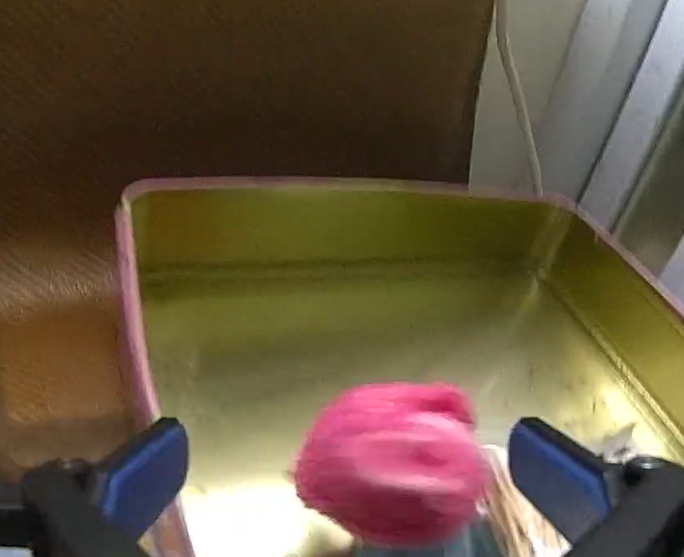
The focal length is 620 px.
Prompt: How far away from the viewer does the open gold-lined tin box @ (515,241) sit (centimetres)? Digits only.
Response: 40.5

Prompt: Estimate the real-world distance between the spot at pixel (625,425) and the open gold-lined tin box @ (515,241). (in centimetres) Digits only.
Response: 14.3

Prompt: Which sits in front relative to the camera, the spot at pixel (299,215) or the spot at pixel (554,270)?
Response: spot at pixel (299,215)

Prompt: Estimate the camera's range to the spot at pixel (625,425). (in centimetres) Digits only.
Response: 32.6

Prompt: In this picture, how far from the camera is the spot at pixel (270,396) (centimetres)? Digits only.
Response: 29.4

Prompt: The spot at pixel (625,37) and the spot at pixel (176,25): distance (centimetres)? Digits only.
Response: 34.6

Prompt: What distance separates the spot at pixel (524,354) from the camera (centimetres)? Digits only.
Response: 36.3

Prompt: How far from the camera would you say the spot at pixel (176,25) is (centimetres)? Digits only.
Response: 29.0

